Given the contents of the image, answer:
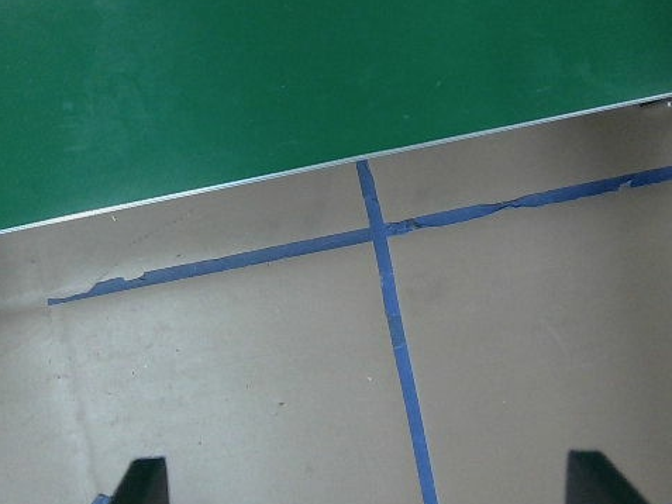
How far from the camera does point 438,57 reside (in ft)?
1.300

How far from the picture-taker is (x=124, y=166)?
403 millimetres

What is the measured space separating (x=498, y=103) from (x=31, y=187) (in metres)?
0.295

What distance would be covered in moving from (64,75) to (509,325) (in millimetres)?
350

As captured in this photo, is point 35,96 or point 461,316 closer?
point 35,96

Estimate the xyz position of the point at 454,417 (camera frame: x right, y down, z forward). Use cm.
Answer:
(8.7, 12.2, 48.9)

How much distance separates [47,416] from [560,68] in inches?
17.19

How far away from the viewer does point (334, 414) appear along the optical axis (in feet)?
1.605

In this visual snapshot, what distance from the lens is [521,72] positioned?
0.395m

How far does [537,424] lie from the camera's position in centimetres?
48.8

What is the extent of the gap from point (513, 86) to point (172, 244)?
0.862ft

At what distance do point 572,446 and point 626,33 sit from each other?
0.292m

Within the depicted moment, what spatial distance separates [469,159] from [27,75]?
305 millimetres

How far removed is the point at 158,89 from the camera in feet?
1.315

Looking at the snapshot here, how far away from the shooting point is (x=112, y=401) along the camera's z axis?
1.609ft

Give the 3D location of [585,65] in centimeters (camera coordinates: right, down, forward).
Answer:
(15.0, -11.3, 39.4)

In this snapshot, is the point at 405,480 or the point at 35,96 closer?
the point at 35,96

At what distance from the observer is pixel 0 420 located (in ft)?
1.615

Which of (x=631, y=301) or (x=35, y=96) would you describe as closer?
(x=35, y=96)

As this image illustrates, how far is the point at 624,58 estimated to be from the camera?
1.292 feet

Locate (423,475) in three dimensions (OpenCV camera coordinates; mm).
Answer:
(65, 166, 491)
